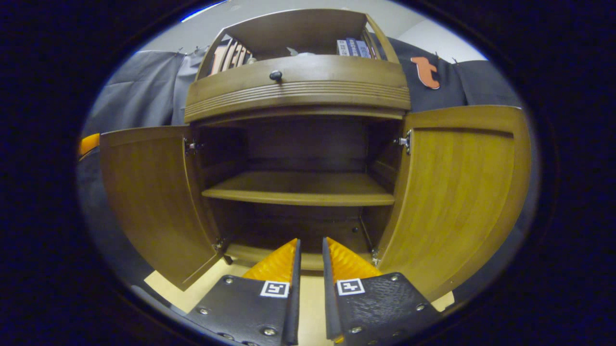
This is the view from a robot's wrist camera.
Operator: i need the depth for the shelf @ (x=298, y=190)
Robot: 42 cm
Operator: How much distance separates the camera from pixel (x=244, y=112)?
Robot: 28 cm
Operator: Tell me how far into the scene the shoe cabinet @ (x=298, y=91) sits, measured from the camera.
Robot: 25 cm
Operator: How far does pixel (x=417, y=113) lie from the point of view of this shot?
Robot: 21 cm
Operator: Is pixel (x=286, y=62) set back farther from the camera than pixel (x=210, y=135)? Reply YES or NO.
Robot: NO
Operator: Is pixel (x=259, y=143) at less than 200 cm from the camera? Reply YES or NO.
Robot: YES
Operator: Camera distance of pixel (x=355, y=160)?
Robot: 60 cm
Operator: How much distance lies between pixel (x=286, y=62) and the shelf @ (x=298, y=190), point to point?
Robot: 36 cm
